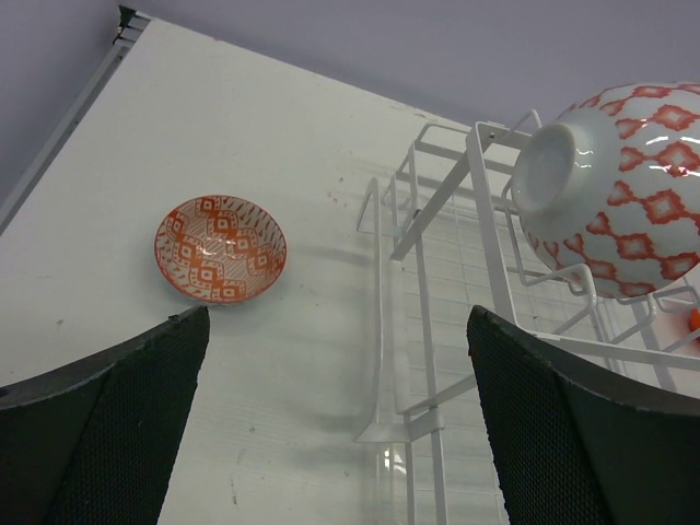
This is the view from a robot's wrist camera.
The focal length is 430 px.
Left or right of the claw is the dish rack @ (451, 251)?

That's right.

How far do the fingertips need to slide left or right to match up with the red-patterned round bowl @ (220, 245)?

It's 0.131 m left.

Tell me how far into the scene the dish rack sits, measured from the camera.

It's 0.552 m away.

